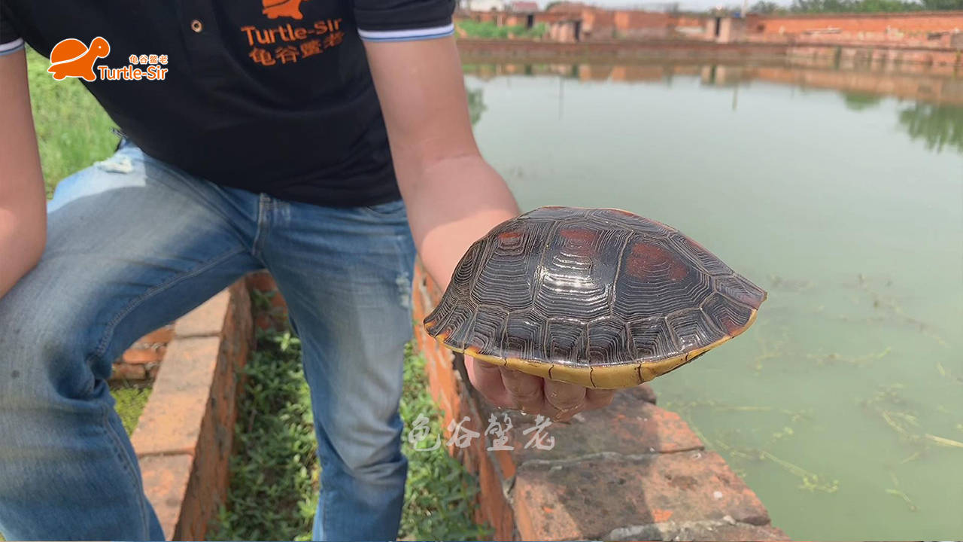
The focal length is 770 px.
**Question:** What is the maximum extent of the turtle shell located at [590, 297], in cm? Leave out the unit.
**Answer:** 18.0

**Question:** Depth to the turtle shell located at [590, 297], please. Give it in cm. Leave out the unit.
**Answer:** 42.8

